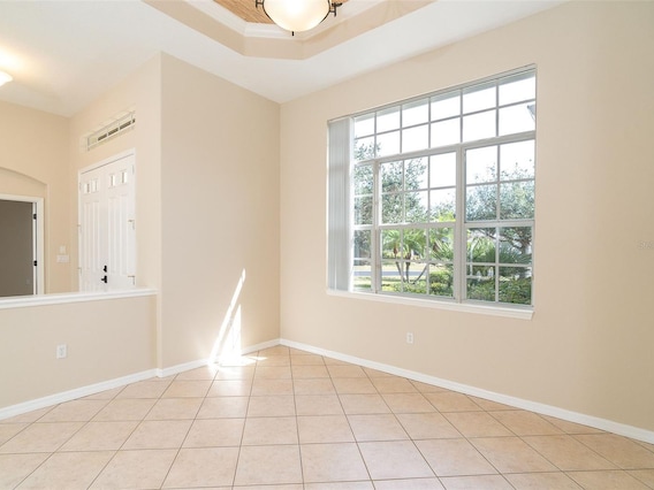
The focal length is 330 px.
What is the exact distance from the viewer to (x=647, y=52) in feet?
8.07

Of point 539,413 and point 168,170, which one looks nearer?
point 539,413

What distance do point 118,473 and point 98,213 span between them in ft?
11.5

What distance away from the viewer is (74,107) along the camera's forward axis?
4648 millimetres

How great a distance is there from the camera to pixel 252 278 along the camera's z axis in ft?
14.2

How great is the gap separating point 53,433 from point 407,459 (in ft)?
8.38

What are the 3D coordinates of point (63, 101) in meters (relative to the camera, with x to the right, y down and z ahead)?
(-3.73, -2.03, 4.45)

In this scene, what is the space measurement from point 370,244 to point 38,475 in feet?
11.1

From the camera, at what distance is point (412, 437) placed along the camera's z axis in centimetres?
241

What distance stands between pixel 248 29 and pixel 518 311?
3843 mm

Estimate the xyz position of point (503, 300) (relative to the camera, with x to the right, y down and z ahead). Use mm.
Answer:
(1630, 517, 3124)

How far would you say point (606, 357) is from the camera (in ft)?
8.51

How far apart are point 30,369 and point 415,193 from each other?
157 inches

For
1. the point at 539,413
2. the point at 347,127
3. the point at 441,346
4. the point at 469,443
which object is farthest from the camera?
the point at 347,127

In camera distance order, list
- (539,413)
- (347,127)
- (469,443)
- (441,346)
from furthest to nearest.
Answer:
(347,127)
(441,346)
(539,413)
(469,443)

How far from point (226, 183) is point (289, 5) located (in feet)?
7.37

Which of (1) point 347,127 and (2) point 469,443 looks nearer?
(2) point 469,443

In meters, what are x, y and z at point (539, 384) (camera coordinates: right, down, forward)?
(1.77, 1.17, 2.84)

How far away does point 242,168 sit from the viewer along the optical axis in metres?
4.19

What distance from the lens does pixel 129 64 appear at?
11.7 ft

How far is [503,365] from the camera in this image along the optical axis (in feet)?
9.84

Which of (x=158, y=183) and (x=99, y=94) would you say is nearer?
(x=158, y=183)

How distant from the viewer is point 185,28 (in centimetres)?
301
